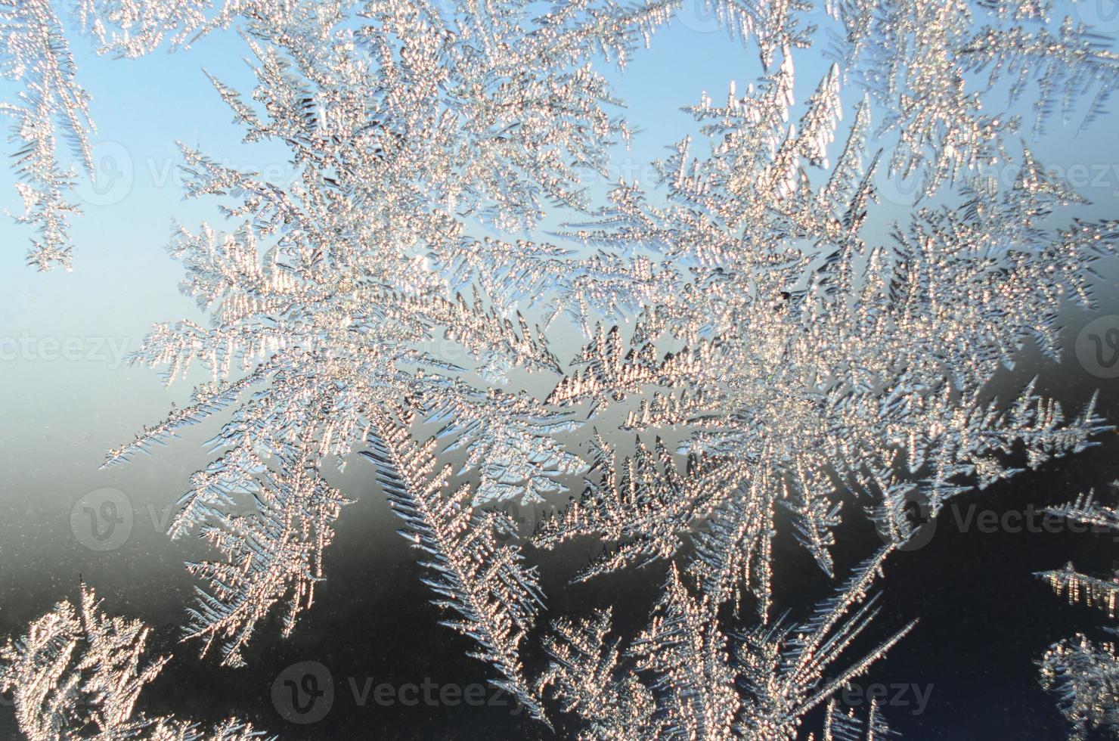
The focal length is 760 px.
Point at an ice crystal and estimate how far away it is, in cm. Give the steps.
Pixel: (462, 555)
Endpoints: (384, 421), (547, 721)
Span in the image = √((547 - 384)² + (721 - 421)²) = 341 px
True span ≈ 3.0 cm
Depth = focal length · true span / span in the image = 760 · 3.0 / 341 = 6.7 cm
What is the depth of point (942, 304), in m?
0.066
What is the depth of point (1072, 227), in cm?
6.6
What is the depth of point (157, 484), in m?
0.068
